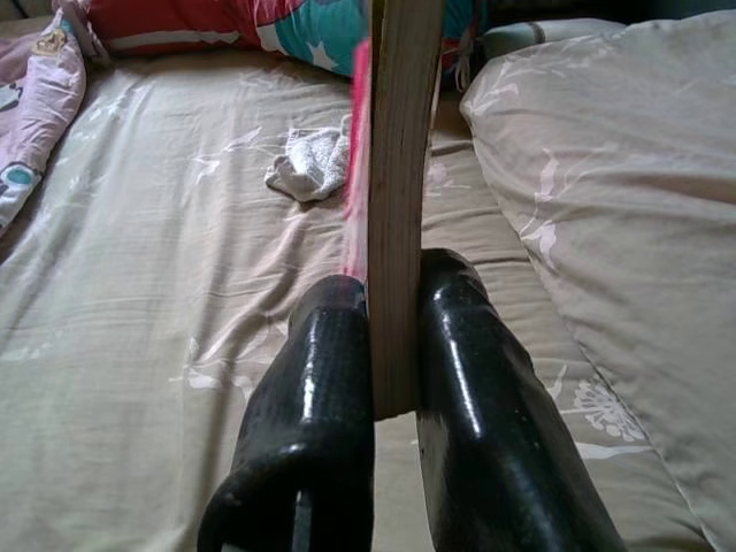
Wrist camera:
I need the actual distance from pixel (390, 319) to pixel (506, 92), not the on-screen one. Answer in cm. 55.6 cm
Guess how far pixel (59, 307) is from the lens. Answer in cm. 52.4 cm
how far apart pixel (277, 85) and pixel (161, 271)
Answer in cm. 42.8 cm
If I'm looking through this camera, how far away is pixel (519, 22) in cm? 84.3 cm
Camera-to-pixel (506, 92) range in cm? 55.6 cm
please estimate depth for pixel (161, 271)
Answer in cm. 54.4 cm
which is nearer, pixel (53, 261) or pixel (277, 85) Pixel (53, 261)
How far away does pixel (390, 319) sit from the point where this was shot in cm? 7.6 cm
